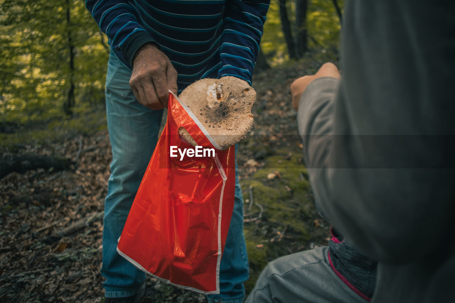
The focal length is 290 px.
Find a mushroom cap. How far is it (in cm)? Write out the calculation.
Location: (220, 108)
Edge pixels: (183, 89), (252, 125)
Size in pixels = sqrt((252 - 183)^2 + (125 - 89)^2) = 78 px
Physical size: about 18.8 cm
Depth = focal length * physical size / size in pixels = 290 * 18.8 / 78 = 69.9 cm
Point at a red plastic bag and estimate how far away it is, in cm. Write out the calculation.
Location: (182, 207)
Edge pixels: (174, 284), (188, 108)
Size in pixels = sqrt((188 - 174)^2 + (284 - 108)^2) = 177 px
Physical size: about 43.5 cm
Depth = focal length * physical size / size in pixels = 290 * 43.5 / 177 = 71.3 cm
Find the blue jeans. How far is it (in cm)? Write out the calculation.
Location: (126, 184)
Edge pixels: (110, 56), (210, 300)
Size in pixels = sqrt((210 - 110)^2 + (300 - 56)^2) = 264 px
Physical size: about 76.4 cm
Depth = focal length * physical size / size in pixels = 290 * 76.4 / 264 = 83.9 cm
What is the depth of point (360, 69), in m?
0.322
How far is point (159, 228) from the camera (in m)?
0.714
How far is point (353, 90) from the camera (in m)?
0.326
